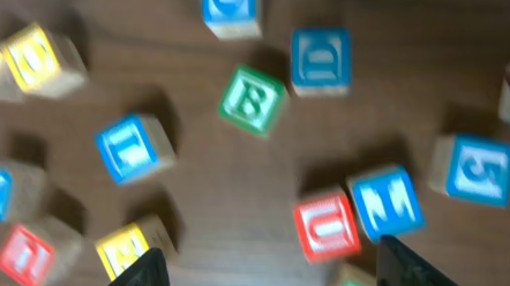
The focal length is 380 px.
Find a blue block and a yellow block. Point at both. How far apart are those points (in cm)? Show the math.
Blue block: pixel (382, 190), depth ≈ 19.5 cm
Yellow block: pixel (122, 246), depth ≈ 21.4 cm
Gap across the image ≈ 14.7 cm
Depth gap = 21.4 - 19.5 = 1.9 cm
Straight-line distance = sqrt(gap across the image^2 + depth gap^2) = sqrt(14.7^2 + 1.9^2) = 14.8 cm
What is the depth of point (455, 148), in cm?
19.0
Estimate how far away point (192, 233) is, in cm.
24.0
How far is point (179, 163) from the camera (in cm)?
24.2
